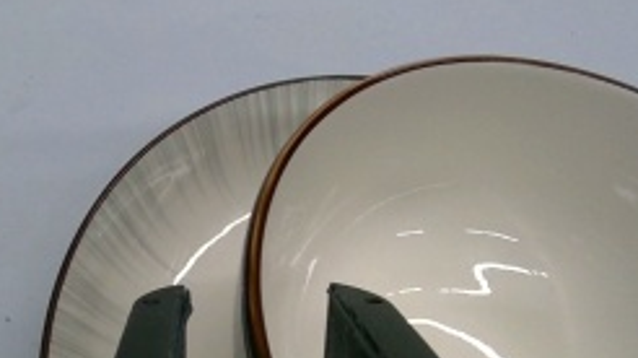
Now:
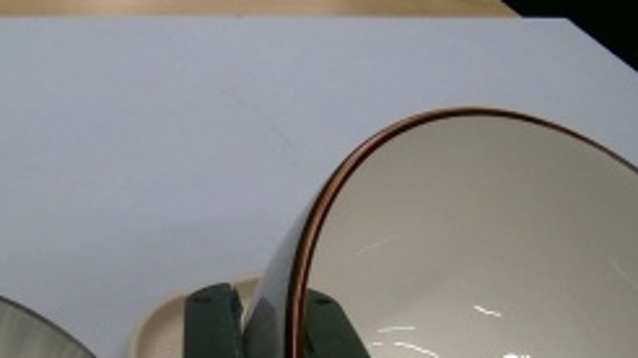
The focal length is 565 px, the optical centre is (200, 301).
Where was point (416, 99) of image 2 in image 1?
out of view
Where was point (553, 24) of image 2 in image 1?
out of view
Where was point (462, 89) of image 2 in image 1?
out of view
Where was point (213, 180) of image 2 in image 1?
out of view
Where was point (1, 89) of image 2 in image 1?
out of view
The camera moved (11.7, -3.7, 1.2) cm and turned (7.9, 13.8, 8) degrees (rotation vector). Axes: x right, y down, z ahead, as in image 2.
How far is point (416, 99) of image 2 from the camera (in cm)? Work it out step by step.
In image 1: out of view, so can't triangulate
Depth ~ 39.1 cm
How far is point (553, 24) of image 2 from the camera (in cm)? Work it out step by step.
In image 1: out of view, so can't triangulate
Depth ~ 54.7 cm
